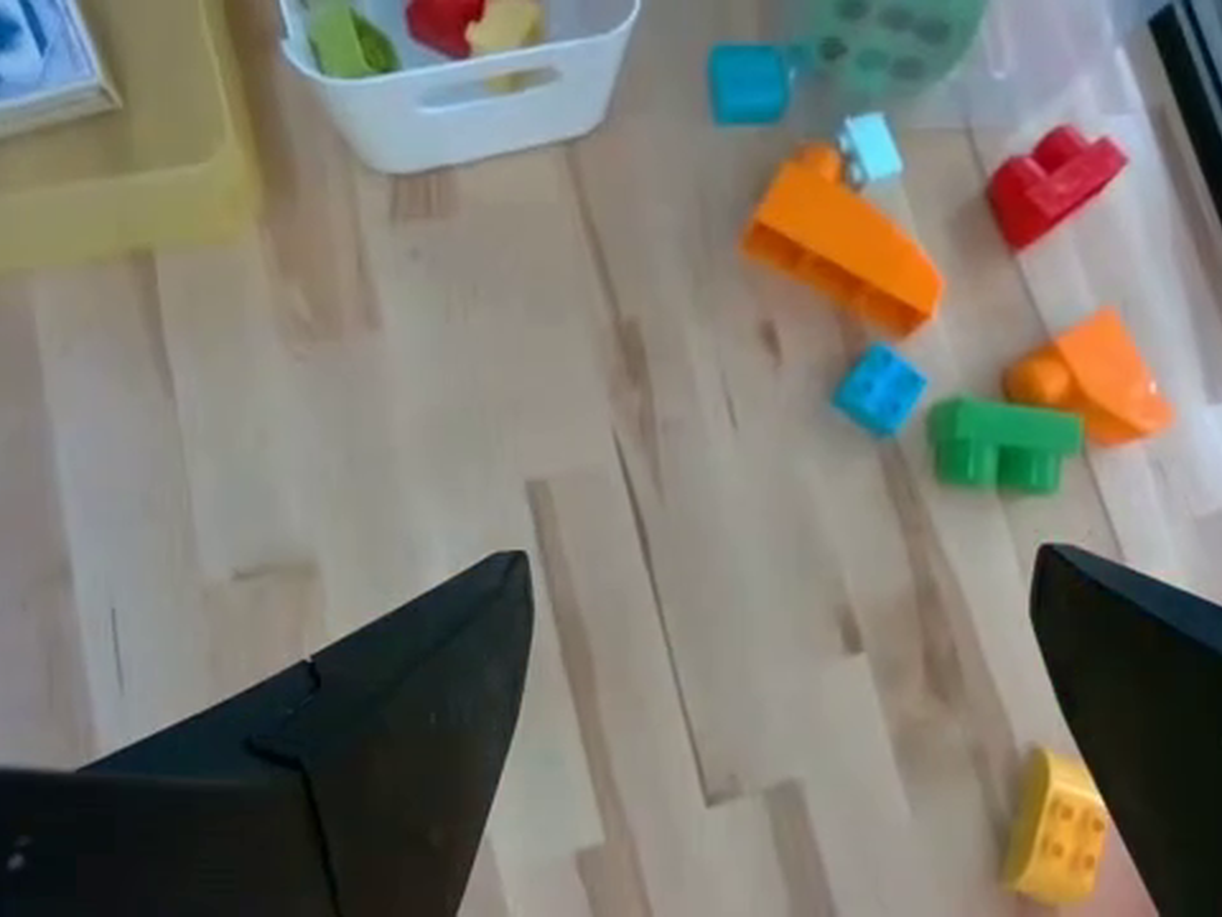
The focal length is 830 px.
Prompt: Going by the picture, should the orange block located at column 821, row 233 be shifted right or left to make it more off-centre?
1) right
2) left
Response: 1

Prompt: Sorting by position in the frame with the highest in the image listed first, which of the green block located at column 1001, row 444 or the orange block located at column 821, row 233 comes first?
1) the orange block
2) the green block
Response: 1

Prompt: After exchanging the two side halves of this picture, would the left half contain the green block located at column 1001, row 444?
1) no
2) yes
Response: 2

